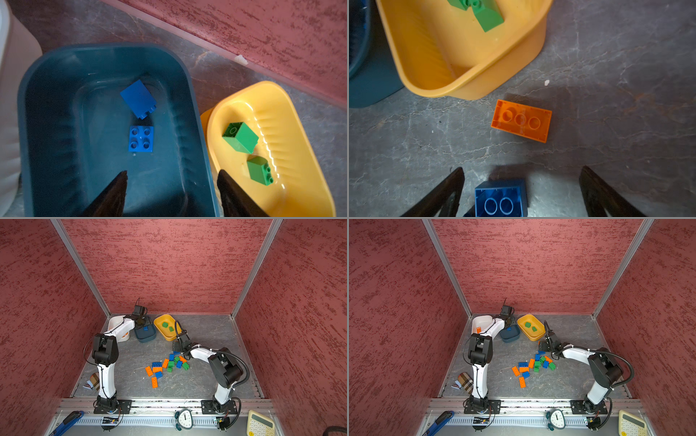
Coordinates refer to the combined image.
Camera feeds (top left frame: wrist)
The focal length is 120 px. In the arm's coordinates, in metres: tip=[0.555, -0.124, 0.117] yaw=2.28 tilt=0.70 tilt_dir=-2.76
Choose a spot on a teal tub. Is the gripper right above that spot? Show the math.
Teal tub: at (47, 112)
Spot straight below the gripper: (154, 155)
Offset right in the picture ≈ -0.116 m
Offset up in the picture ≈ 0.052 m
Picture right, in the arm's axes = (cos(yaw), sin(yaw)) = (cos(2.28), sin(2.28)) = (-0.651, 0.759)
Picture up, in the arm's axes = (-sin(yaw), cos(yaw)) = (-0.759, -0.651)
Move = offset right · picture right + offset up · picture up = -0.116 · (-0.651, 0.759) + 0.052 · (-0.759, -0.651) = (0.036, -0.122) m
New position = tip + move = (0.555, -0.124) + (0.036, -0.122) = (0.591, -0.246) m
Distance to move = √(0.036² + (-0.122)²) = 0.127 m
Lined up (within 0.02 m)? 0.127 ≥ 0.02, so no
